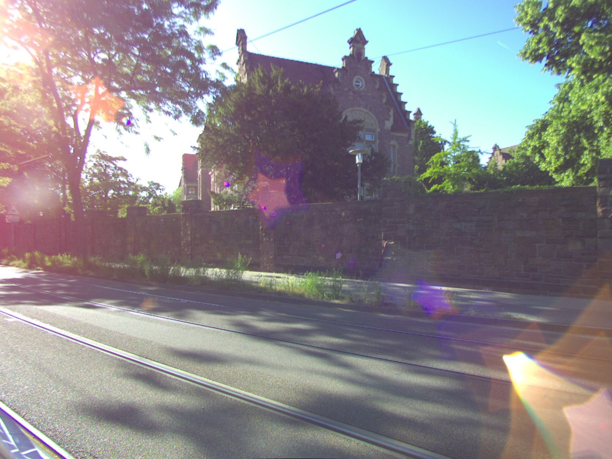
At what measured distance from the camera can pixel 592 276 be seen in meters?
7.92

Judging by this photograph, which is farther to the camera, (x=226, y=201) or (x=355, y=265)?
(x=226, y=201)

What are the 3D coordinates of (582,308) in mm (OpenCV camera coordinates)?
(4931, 1375, 6877)

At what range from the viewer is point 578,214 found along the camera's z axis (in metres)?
8.09

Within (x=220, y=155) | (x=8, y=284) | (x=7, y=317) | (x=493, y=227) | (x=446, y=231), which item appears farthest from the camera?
(x=220, y=155)

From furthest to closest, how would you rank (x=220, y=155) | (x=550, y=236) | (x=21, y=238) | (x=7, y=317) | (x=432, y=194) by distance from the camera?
(x=21, y=238)
(x=220, y=155)
(x=432, y=194)
(x=550, y=236)
(x=7, y=317)

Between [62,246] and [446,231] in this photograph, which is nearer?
[446,231]

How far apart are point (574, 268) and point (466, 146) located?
4139 cm

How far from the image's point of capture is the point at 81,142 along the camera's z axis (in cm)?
1448

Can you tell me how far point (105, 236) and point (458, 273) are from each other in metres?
18.8

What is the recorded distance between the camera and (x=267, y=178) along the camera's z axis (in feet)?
67.7

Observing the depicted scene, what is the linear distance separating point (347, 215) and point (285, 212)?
2444 mm

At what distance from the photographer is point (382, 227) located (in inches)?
424

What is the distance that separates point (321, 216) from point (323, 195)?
7.77m

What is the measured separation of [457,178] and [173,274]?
3941cm

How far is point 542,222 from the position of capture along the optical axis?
27.6 ft

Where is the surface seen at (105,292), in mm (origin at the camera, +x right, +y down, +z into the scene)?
(-5637, 1709, 10652)

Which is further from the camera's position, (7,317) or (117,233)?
(117,233)

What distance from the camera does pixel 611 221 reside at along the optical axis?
301 inches

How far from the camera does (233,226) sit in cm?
1459

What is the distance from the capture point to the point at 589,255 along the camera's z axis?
26.1 ft

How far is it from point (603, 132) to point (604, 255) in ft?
27.5

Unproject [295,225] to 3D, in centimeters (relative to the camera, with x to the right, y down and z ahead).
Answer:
(-36, -14, 1272)
